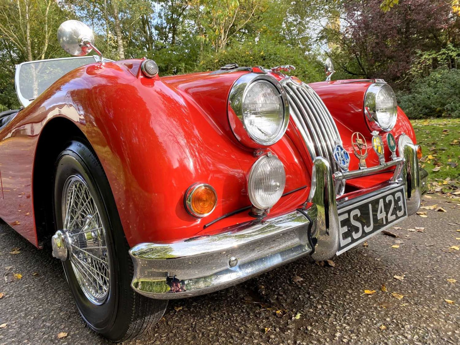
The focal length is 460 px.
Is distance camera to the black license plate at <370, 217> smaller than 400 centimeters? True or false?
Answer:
true
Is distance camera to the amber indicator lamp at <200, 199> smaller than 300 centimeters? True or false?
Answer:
true
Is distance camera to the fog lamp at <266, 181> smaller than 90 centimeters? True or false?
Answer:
false
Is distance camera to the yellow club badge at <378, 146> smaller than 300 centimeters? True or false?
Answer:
true
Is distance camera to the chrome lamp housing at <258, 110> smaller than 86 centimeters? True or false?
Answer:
false
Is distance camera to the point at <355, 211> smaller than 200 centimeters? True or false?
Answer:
true
